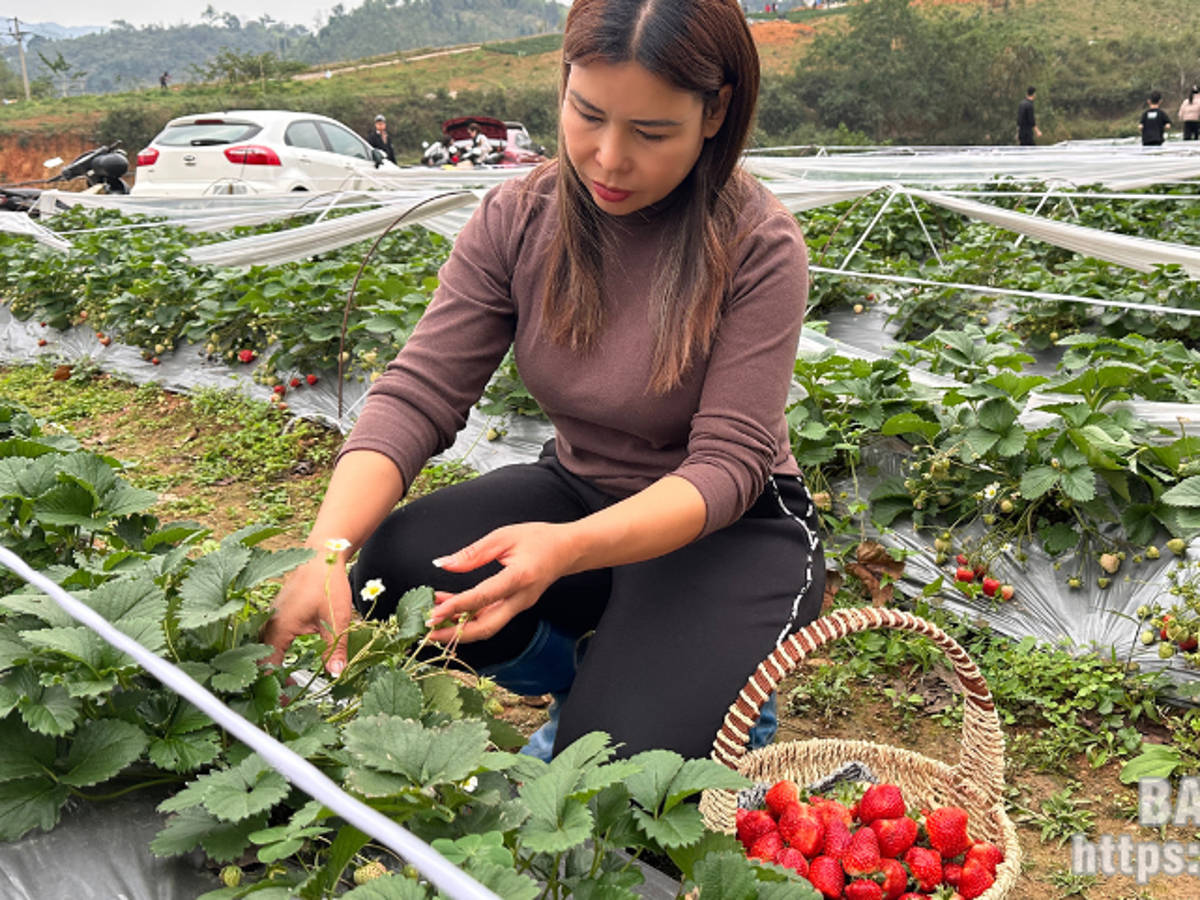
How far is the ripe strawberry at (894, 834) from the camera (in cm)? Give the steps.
Edge pixels: (870, 827), (918, 827)
Real size ~ 6.9 cm
Apparent size = 918 - 870 = 48 px
Focal length ~ 1080 px
Depth = focal length * real size / apparent size = 1080 * 6.9 / 48 = 155.2 cm
